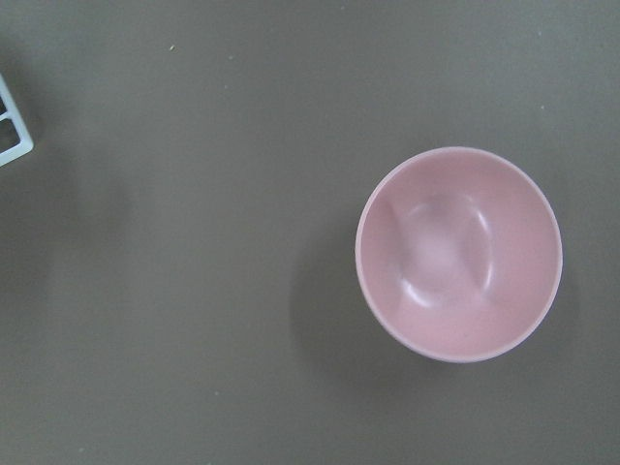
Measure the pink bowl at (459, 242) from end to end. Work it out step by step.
Actual span ≈ 14.1 cm
Edges: (458, 147), (458, 361)
Span in the image = 361 − 147 = 214 px
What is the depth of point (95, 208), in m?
0.345
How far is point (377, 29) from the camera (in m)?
0.364
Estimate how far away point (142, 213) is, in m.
0.345
